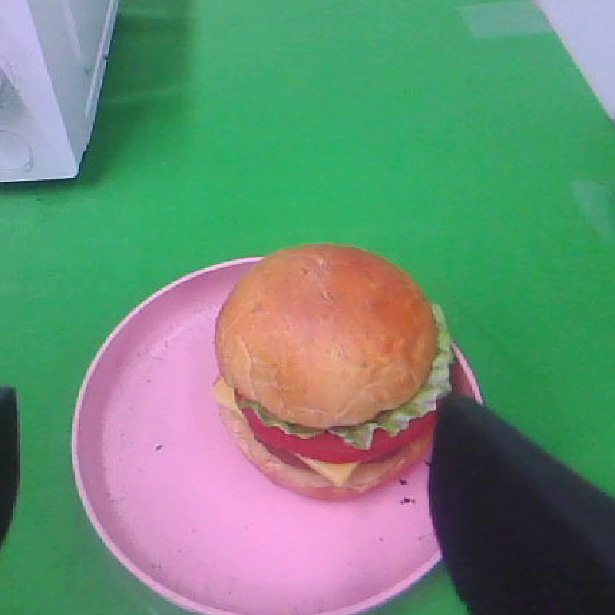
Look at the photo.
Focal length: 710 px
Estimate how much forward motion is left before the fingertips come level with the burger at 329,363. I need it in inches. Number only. 7
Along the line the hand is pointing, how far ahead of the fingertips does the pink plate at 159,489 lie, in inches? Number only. 8
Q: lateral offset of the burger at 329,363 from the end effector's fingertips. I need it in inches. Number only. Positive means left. -2
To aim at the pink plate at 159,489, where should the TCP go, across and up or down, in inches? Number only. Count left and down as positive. [1, 7]
